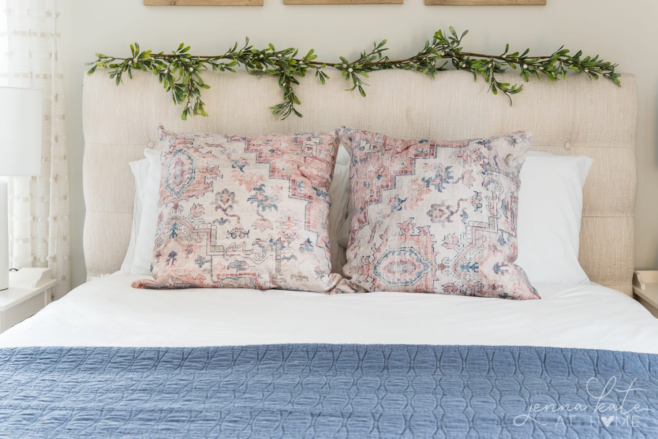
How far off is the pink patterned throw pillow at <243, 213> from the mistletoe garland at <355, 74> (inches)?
About 26.0 inches, straight-line.

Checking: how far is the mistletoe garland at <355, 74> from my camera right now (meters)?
The depth is 2.286 meters.

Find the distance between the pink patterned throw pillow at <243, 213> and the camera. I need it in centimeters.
Close to 188.3 centimeters.

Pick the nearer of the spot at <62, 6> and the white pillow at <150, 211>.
Looks like the white pillow at <150, 211>.

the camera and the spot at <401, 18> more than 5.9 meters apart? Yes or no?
No.

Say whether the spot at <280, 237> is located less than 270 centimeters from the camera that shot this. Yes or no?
Yes.

